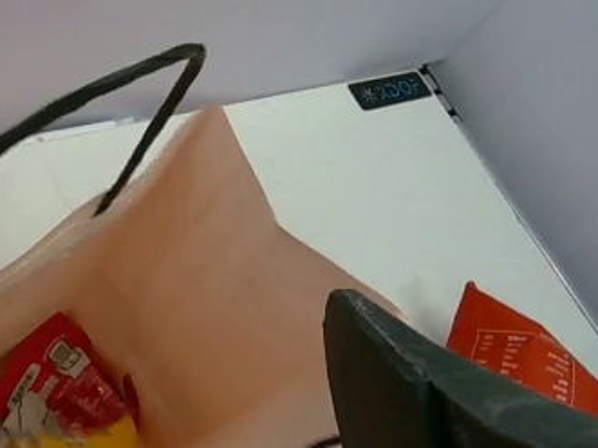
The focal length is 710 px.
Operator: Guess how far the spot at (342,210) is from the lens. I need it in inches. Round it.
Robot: Roughly 26 inches
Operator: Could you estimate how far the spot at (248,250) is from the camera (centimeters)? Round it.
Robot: Roughly 29 centimeters
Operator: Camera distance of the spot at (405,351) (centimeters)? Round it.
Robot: Roughly 11 centimeters
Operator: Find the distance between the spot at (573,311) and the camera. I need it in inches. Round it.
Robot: Roughly 29 inches
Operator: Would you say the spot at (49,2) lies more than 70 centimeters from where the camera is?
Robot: No
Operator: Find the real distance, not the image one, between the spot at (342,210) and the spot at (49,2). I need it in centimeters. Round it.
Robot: Roughly 33 centimeters
